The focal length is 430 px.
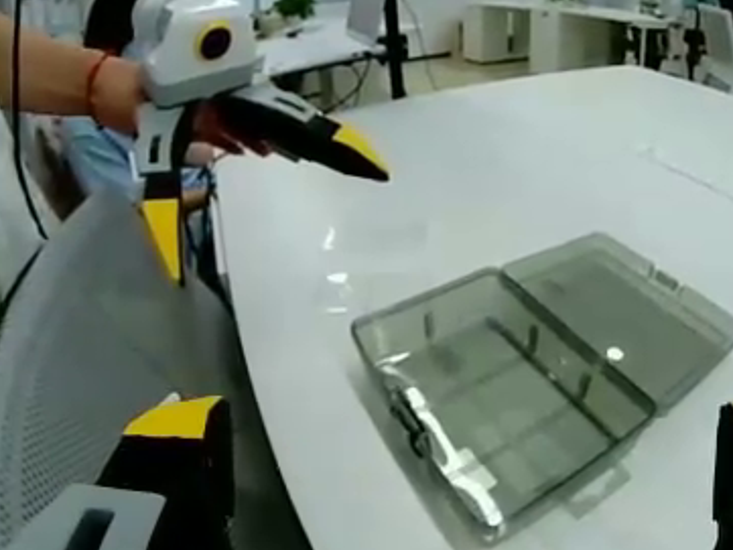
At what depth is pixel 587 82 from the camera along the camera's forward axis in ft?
2.831

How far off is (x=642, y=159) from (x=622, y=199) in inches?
5.63

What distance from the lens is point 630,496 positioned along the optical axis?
187 mm

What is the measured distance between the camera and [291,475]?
0.812 ft

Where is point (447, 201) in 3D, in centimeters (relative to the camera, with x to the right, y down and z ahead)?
(9.2, -8.3, 47.7)

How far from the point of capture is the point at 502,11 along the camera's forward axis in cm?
397.8

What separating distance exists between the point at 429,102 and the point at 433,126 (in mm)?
165

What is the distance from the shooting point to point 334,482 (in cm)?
24.0

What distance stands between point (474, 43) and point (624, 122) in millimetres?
4395

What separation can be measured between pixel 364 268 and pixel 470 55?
4884 millimetres

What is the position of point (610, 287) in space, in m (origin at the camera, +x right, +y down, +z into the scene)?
(0.183, 0.013, 0.290)

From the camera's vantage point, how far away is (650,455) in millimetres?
201

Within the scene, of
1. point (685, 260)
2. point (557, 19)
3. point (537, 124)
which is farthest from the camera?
point (557, 19)

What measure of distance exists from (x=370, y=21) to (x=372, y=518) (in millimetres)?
953

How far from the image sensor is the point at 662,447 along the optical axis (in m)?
0.202

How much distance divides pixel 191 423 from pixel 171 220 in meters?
0.141

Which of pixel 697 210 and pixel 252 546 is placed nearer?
pixel 252 546

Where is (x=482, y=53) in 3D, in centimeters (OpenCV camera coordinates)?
(121.8, -248.6, 423.8)

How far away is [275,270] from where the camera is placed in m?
0.423

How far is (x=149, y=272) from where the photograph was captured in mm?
318

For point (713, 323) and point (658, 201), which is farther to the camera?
point (658, 201)

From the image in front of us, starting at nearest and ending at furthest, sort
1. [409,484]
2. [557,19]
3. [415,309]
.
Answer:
[409,484], [415,309], [557,19]
